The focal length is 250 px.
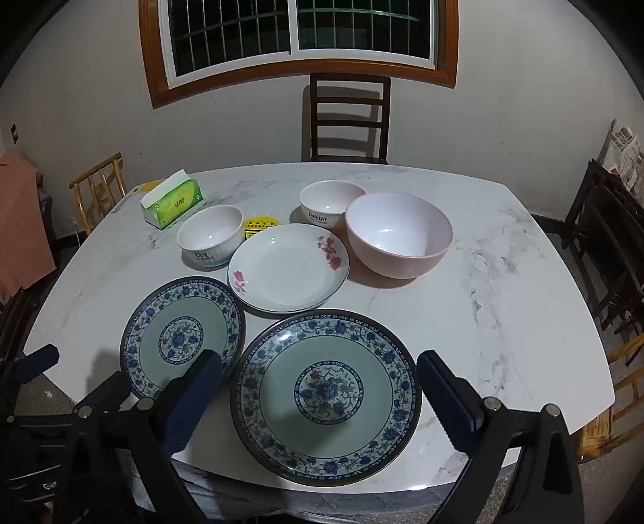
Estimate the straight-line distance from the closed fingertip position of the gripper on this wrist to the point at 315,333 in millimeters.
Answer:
160

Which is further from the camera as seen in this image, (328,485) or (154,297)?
(154,297)

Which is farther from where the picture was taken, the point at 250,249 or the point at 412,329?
the point at 250,249

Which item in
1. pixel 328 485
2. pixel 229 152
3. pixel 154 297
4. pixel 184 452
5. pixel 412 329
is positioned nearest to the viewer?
pixel 328 485

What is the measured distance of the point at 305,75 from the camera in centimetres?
83.8

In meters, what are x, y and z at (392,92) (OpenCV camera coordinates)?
(0.351, -0.880, 0.885)

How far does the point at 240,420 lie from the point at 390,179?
1.915 feet

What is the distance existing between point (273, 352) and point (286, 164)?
1.807 ft

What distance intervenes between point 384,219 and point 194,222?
31.9 centimetres

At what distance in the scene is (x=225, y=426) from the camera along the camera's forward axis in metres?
0.222

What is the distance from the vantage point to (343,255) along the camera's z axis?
352 mm

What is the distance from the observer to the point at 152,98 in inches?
32.07

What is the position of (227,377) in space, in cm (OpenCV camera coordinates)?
(-9.9, 10.7, 24.2)

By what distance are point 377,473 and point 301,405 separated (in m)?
0.110

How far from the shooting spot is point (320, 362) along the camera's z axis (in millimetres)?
268

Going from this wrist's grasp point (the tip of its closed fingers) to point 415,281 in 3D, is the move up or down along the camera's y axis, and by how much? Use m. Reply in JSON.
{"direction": "up", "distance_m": 0.032}

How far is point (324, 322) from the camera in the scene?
0.290 m

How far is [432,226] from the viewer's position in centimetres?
34.5

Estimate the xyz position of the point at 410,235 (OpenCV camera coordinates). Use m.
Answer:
(0.152, -0.071, 0.380)

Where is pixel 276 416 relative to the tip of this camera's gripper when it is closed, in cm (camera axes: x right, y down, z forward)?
(-4.4, 10.5, 9.7)

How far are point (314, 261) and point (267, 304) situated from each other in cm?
10.4

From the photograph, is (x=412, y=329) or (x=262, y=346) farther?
(x=412, y=329)

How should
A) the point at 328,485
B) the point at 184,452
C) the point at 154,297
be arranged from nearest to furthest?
the point at 328,485
the point at 184,452
the point at 154,297

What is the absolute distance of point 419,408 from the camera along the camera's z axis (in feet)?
0.684

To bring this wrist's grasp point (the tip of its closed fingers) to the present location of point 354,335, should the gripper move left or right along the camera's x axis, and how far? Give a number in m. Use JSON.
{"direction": "right", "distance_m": 0.042}

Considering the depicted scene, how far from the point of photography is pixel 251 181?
58.4 centimetres

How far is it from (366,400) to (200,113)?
1.356 meters
